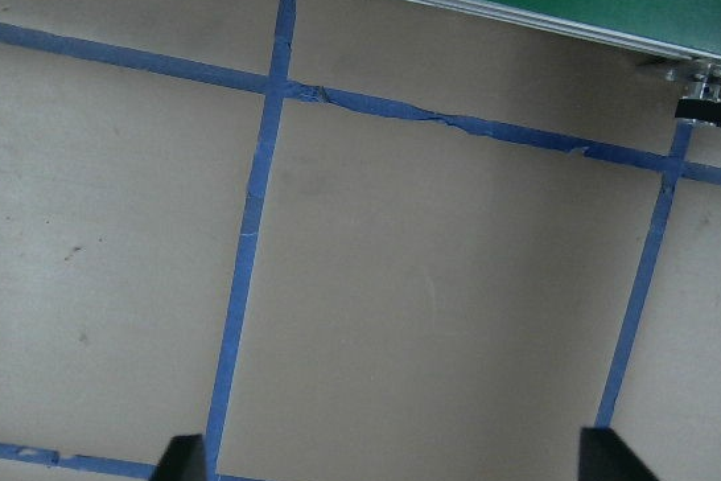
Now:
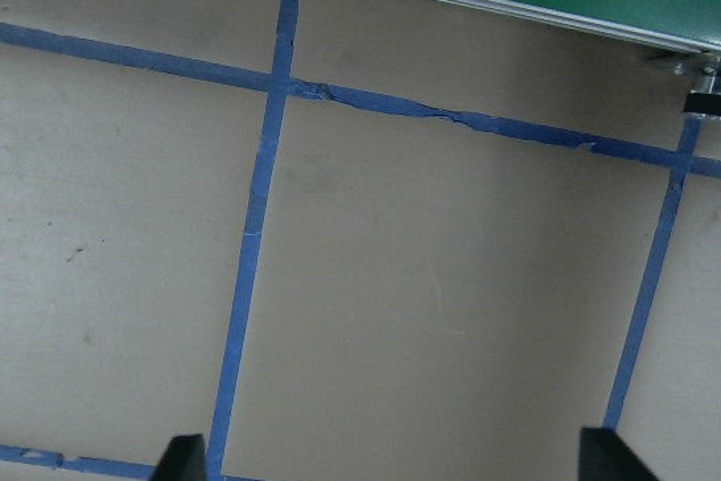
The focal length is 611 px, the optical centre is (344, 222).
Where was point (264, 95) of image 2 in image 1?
[262, 97]
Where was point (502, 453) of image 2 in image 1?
[495, 454]
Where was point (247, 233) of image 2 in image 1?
[244, 233]
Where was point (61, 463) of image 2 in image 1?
[57, 461]
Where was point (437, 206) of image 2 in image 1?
[432, 208]
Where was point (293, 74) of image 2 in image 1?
[291, 77]
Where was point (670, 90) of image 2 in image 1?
[661, 96]
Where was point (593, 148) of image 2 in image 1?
[586, 152]
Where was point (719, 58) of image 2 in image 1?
[709, 65]
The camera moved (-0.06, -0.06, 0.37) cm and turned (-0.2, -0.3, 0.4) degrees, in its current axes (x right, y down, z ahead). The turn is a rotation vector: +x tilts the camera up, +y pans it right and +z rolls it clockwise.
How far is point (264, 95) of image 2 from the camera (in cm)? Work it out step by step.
Match in image 1: (262, 97)
Lens distortion: small
Without the rotation = (262, 97) rotated by (0.2, 0.3, -0.4) degrees = (264, 95)
Parallax in x = 264 - 264 = 0 px, too small to triangulate
Estimated depth: about 34.2 cm
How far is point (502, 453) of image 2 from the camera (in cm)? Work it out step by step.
Match in image 1: (495, 454)
Lens distortion: small
Without the rotation = (495, 454) rotated by (0.2, 0.3, -0.4) degrees = (500, 451)
Parallax in x = 500 - 502 = -2 px, too small to triangulate
Estimated depth: about 39.0 cm
